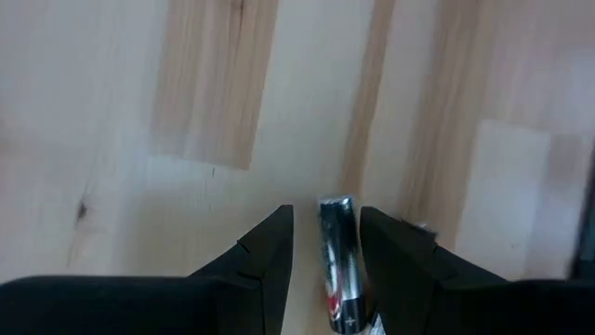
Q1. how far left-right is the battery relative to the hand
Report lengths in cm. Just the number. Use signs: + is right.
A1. 0.3

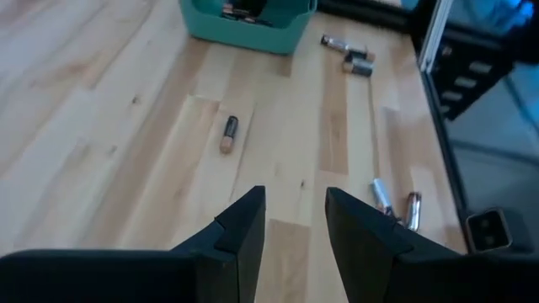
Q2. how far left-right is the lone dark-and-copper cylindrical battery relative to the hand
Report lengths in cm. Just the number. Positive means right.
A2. -6.4

